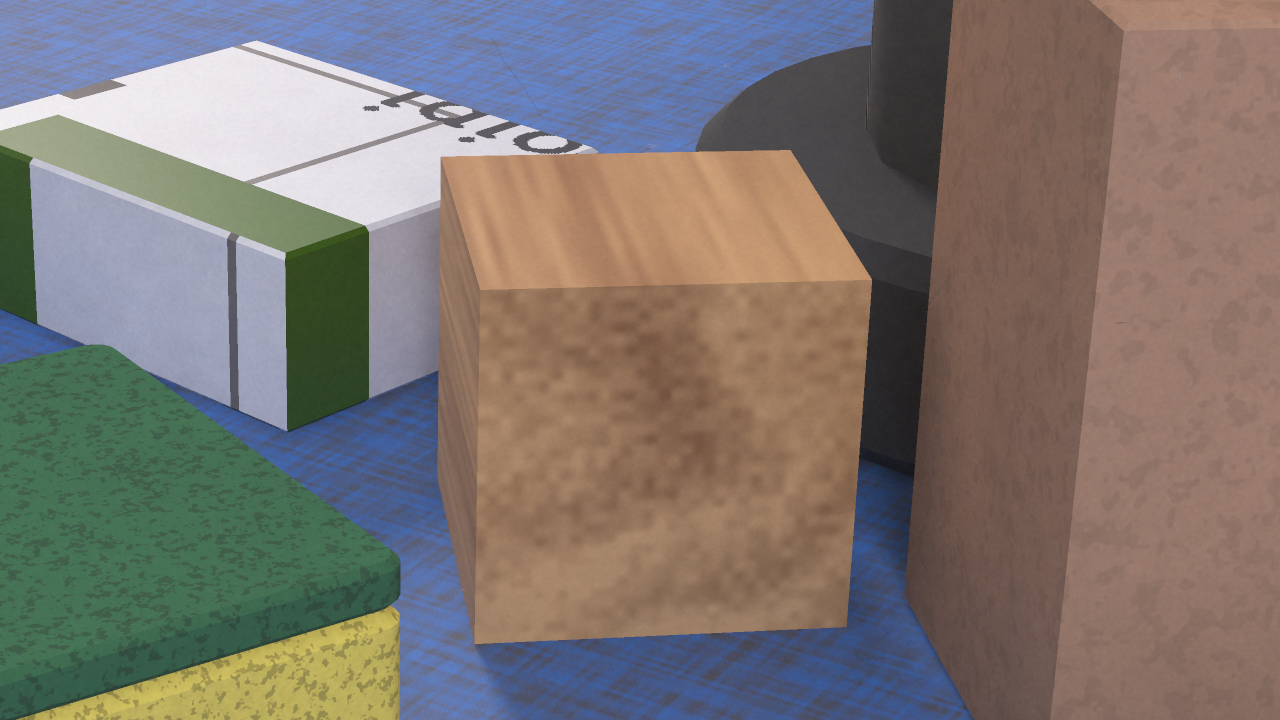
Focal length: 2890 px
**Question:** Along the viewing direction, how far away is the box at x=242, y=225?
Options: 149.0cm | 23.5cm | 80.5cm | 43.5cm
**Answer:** 43.5cm

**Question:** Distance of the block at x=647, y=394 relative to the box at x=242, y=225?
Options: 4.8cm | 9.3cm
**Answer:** 9.3cm

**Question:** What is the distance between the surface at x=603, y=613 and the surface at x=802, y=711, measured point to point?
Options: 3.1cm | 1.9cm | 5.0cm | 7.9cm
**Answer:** 3.1cm

